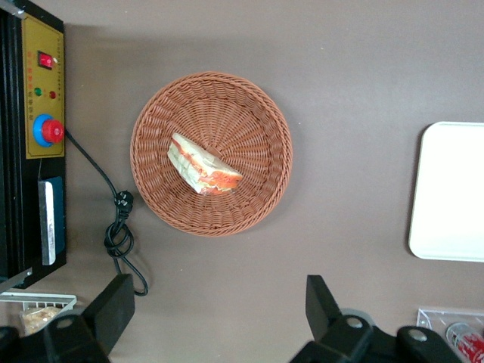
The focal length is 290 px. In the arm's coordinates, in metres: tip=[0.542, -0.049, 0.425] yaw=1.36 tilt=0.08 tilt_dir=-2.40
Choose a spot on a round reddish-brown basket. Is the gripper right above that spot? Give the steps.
Round reddish-brown basket: at (242, 113)
Spot straight below the gripper: (250, 186)
Offset right in the picture ≈ -0.013 m
Offset up in the picture ≈ 0.139 m
Picture right, in the arm's axes = (cos(yaw), sin(yaw)) = (cos(1.36), sin(1.36)) = (0.209, 0.978)
Picture up, in the arm's axes = (-sin(yaw), cos(yaw)) = (-0.978, 0.209)
Move = offset right · picture right + offset up · picture up = -0.013 · (0.209, 0.978) + 0.139 · (-0.978, 0.209) = (-0.139, 0.016) m
Goal = tip + move = (0.542, -0.049) + (-0.139, 0.016) = (0.403, -0.033) m
Length of the move = √((-0.139)² + 0.016²) = 0.140 m
Lined up (within 0.02 m)? 0.140 ≥ 0.02, so no
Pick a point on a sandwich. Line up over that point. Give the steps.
Sandwich: at (203, 169)
Spot straight below the gripper: (250, 186)
Offset right in the picture ≈ -0.070 m
Offset up in the picture ≈ 0.042 m
Picture right, in the arm's axes = (cos(yaw), sin(yaw)) = (cos(1.36), sin(1.36)) = (0.209, 0.978)
Picture up, in the arm's axes = (-sin(yaw), cos(yaw)) = (-0.978, 0.209)
Move = offset right · picture right + offset up · picture up = -0.070 · (0.209, 0.978) + 0.042 · (-0.978, 0.209) = (-0.056, -0.060) m
Goal = tip + move = (0.542, -0.049) + (-0.056, -0.060) = (0.486, -0.109) m
Length of the move = √((-0.056)² + (-0.060)²) = 0.082 m
Lined up to begin with (within 0.02 m)? 0.082 ≥ 0.02, so no
